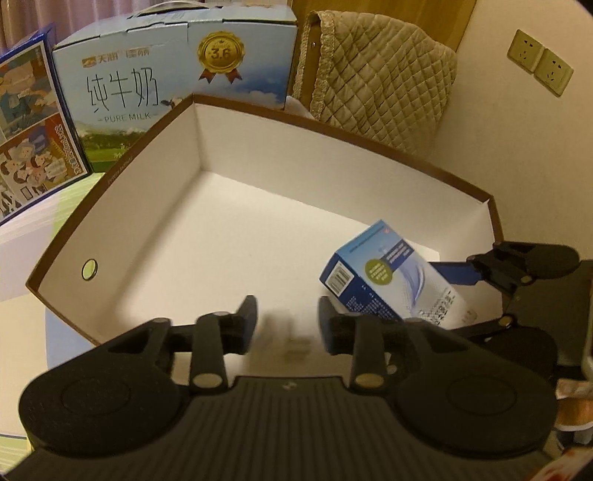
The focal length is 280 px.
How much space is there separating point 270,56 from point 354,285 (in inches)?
8.79

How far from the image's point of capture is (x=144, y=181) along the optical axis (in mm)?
232

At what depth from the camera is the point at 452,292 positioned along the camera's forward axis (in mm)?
184

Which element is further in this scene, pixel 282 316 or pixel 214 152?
pixel 214 152

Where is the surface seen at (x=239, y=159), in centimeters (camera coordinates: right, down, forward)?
(-5.8, -8.8, 31.2)

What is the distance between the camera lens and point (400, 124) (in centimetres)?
57.4

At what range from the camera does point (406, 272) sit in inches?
7.35

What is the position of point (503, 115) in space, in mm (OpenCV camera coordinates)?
(528, -295, 479)

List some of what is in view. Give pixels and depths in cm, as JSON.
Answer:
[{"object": "open white box", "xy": [237, 207], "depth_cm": 32.2}, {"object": "blurred white plug", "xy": [293, 333], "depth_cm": 25.1}]

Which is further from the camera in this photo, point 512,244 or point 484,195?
point 484,195

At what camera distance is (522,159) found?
474 mm

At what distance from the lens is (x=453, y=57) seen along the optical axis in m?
0.46

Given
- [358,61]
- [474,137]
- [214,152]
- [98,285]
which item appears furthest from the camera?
[474,137]

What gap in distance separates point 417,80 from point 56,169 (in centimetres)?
68.3

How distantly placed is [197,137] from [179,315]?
0.20 metres

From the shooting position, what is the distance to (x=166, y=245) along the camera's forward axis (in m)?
0.28

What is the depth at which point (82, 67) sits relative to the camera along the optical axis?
7.50 inches

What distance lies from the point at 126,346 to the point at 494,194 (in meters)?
0.79
